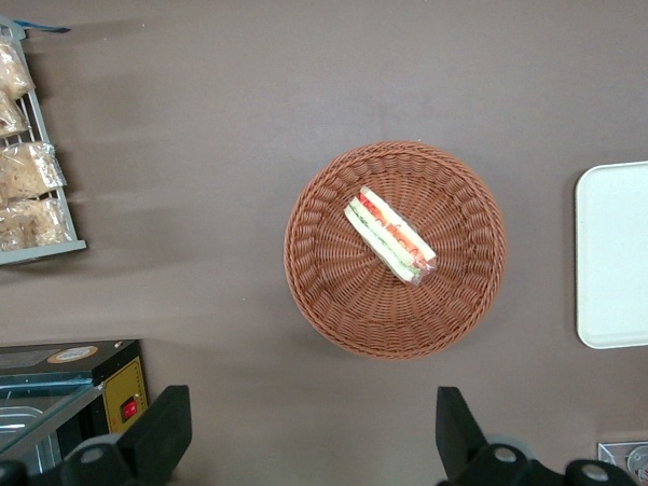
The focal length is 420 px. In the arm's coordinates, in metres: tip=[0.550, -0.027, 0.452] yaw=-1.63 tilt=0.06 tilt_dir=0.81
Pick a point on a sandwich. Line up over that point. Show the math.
Sandwich: at (389, 236)
Going straight down, the gripper lands at: (352, 256)
Offset right in the image ≈ 0.049 m
Offset up in the image ≈ 0.035 m
Image right, in the arm's axes = (cos(yaw), sin(yaw)) = (cos(-1.63), sin(-1.63)) = (-0.059, -0.998)
Image up, in the arm's axes = (-sin(yaw), cos(yaw)) = (0.998, -0.059)
Move = offset right × image right + offset up × image up = 0.049 × (-0.059, -0.998) + 0.035 × (0.998, -0.059) = (0.032, -0.051) m
New position = tip + move = (0.550, -0.027) + (0.032, -0.051) = (0.582, -0.078) m
Distance to move = √(0.032² + (-0.051)²) = 0.060 m
Lined up already (within 0.02 m)? 0.060 ≥ 0.02, so no
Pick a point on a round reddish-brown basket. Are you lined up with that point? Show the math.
Round reddish-brown basket: at (314, 286)
Going straight down, the gripper lands at: (352, 256)
Offset right in the image ≈ -0.054 m
Offset up in the image ≈ -0.040 m
Image right, in the arm's axes = (cos(yaw), sin(yaw)) = (cos(-1.63), sin(-1.63)) = (-0.059, -0.998)
Image up, in the arm's axes = (-sin(yaw), cos(yaw)) = (0.998, -0.059)
Move = offset right × image right + offset up × image up = -0.054 × (-0.059, -0.998) + (-0.040) × (0.998, -0.059) = (-0.037, 0.056) m
New position = tip + move = (0.550, -0.027) + (-0.037, 0.056) = (0.513, 0.029) m
Distance to move = √((-0.037)² + 0.056²) = 0.067 m
Lined up (within 0.02 m)? 0.067 ≥ 0.02, so no
